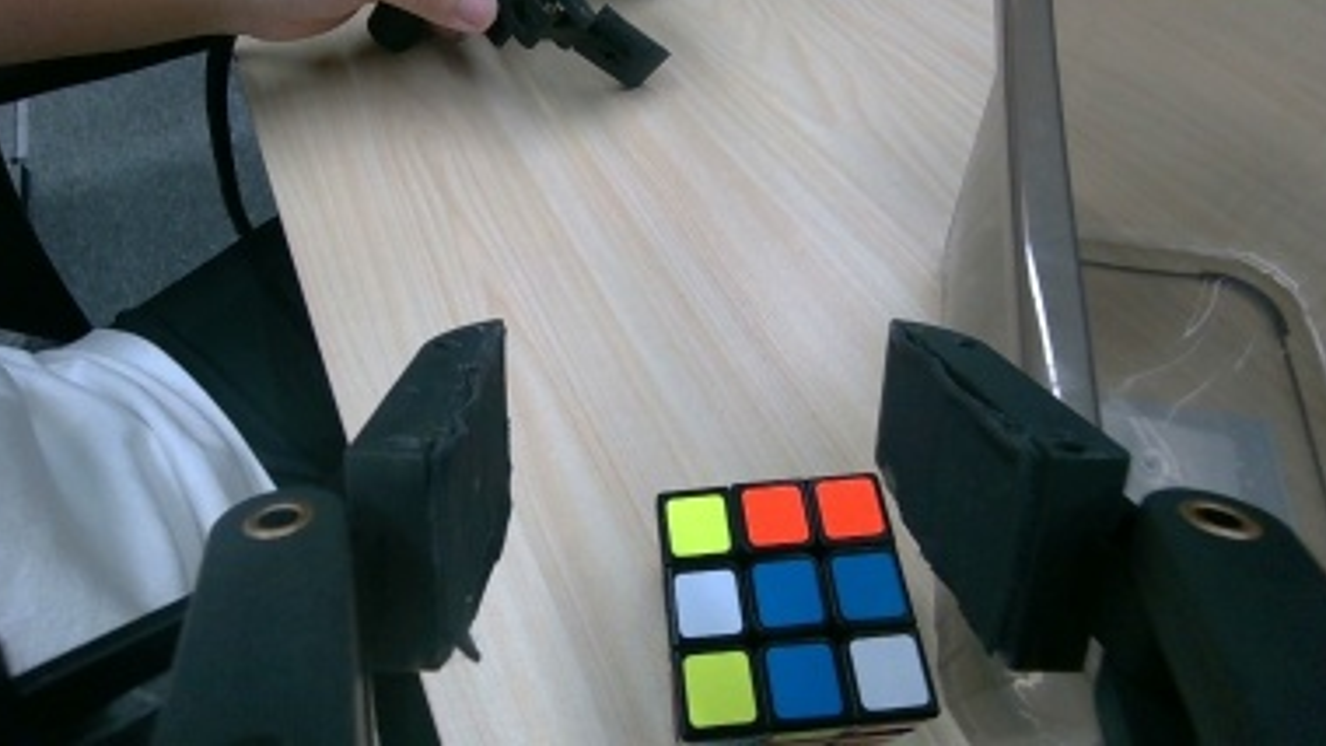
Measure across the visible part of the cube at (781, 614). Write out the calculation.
Actual size ≈ 5.4 cm
Opposite edges: (670, 624), (907, 603)
Apparent size = √((907 - 670)² + (624 - 603)²) = 238 px
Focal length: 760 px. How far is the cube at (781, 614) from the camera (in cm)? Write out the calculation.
Depth = focal length × actual size / apparent size = 760 × 5.4 / 238 = 17.2 cm
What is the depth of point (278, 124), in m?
0.368
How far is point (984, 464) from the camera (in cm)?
7.6
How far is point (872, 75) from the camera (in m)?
0.360
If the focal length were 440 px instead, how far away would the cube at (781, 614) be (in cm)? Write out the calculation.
Depth = focal length × actual size / apparent size = 440 × 5.4 / 238 = 10.0 cm
